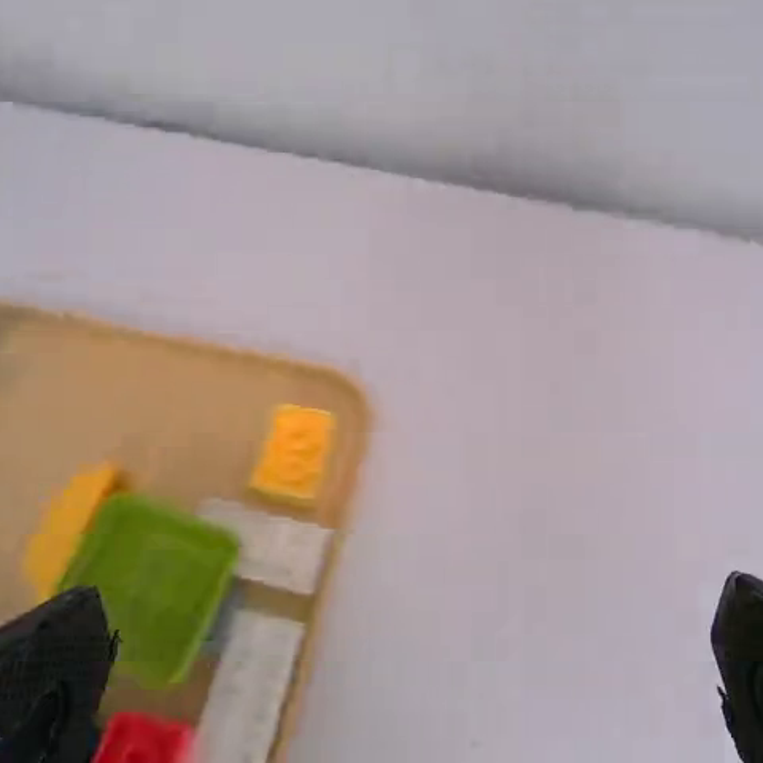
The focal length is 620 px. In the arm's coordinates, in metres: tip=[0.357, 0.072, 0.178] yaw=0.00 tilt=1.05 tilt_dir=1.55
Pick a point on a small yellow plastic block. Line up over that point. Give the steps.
Small yellow plastic block: pixel (293, 457)
Where the gripper would land: (390, 734)
Offset right in the image ~ -0.051 m
Offset up in the image ~ 0.121 m
Image right, in the arm's axes = (cos(yaw), sin(yaw)) = (cos(0.00), sin(0.00)) = (1.000, 0.000)
Image up, in the arm's axes = (-sin(yaw), cos(yaw)) = (0.000, 1.000)
Move = offset right * image right + offset up * image up = -0.051 * (1.000, 0.000) + 0.121 * (0.000, 1.000) = (-0.051, 0.121) m
Target = tip + move = (0.357, 0.072) + (-0.051, 0.121) = (0.306, 0.193) m
Length of the move = sqrt((-0.051)**2 + 0.121**2) = 0.131 m
Lined up before moving (within 0.02 m)? 0.131 >= 0.02, so no
